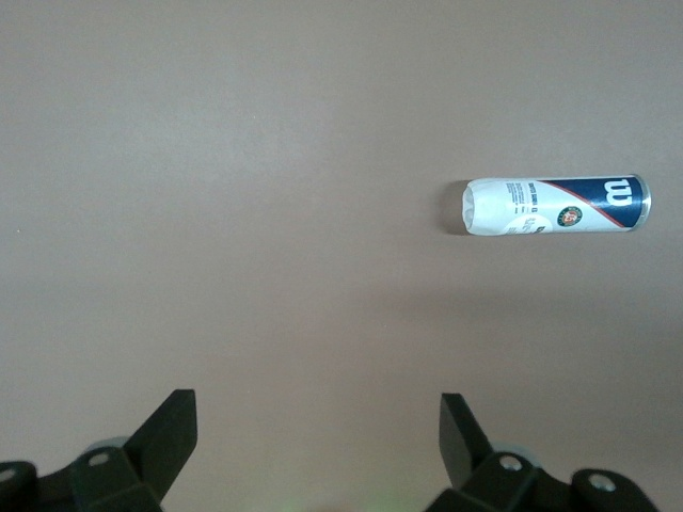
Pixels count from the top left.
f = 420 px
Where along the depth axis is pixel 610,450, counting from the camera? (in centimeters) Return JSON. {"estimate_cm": 64.3}
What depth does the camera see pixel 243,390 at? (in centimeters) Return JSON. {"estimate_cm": 63.7}
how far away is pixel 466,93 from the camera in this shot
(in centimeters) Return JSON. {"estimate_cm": 55.5}
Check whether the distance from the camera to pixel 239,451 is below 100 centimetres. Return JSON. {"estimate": true}
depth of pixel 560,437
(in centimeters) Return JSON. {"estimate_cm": 64.1}
